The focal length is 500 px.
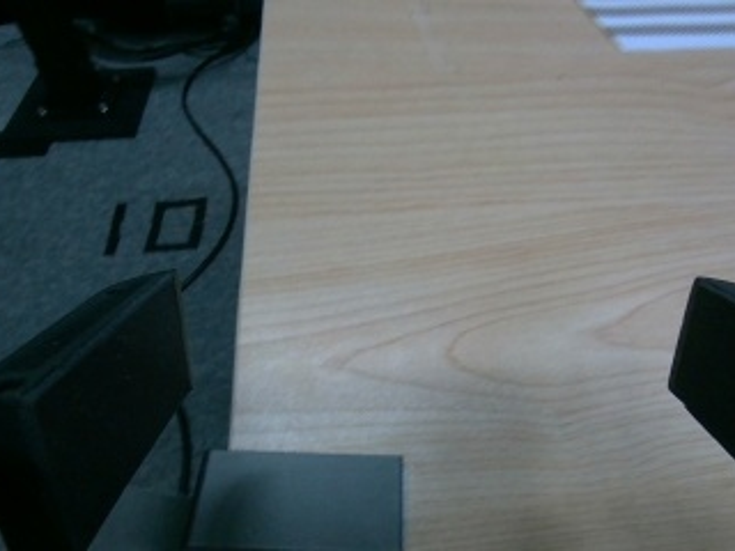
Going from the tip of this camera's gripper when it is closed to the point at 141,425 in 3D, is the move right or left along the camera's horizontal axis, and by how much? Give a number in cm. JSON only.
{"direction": "left", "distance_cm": 4.8}

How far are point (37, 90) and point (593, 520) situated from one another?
175.8cm

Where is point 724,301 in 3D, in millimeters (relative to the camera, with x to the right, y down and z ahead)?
(58, 4, 78)

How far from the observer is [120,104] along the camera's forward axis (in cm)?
138.0

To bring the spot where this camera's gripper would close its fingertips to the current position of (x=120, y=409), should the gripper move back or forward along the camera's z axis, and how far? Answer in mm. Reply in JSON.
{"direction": "back", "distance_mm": 41}

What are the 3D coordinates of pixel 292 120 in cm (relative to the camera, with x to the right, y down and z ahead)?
(-3.0, -6.4, 20.6)

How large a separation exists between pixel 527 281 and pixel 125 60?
1705mm

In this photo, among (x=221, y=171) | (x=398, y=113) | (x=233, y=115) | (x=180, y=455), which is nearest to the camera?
(x=398, y=113)

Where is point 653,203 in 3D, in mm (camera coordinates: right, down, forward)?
(102, -26, 173)

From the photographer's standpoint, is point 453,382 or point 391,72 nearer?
point 453,382

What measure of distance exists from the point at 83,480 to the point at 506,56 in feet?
0.791

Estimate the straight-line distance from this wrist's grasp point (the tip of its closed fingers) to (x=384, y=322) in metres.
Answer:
0.032

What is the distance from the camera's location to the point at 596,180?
0.181 metres

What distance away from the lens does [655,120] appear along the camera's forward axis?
204 millimetres

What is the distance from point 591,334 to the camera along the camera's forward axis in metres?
0.140

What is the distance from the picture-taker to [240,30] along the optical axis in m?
1.594

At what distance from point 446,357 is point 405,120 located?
0.364 feet

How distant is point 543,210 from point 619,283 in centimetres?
3.6

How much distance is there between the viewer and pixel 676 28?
25.4 centimetres

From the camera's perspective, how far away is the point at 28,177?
120.3 cm

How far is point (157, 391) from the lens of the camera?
0.081 m

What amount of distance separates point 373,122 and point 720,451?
160 millimetres

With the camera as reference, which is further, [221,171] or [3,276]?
[221,171]

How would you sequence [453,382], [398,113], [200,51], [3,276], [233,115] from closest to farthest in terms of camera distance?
1. [453,382]
2. [398,113]
3. [3,276]
4. [233,115]
5. [200,51]

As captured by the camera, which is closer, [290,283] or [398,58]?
[290,283]

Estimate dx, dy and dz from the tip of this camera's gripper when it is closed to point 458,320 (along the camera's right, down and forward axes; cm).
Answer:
(1.3, 0.5, 3.0)

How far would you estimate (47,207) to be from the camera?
1.142 metres
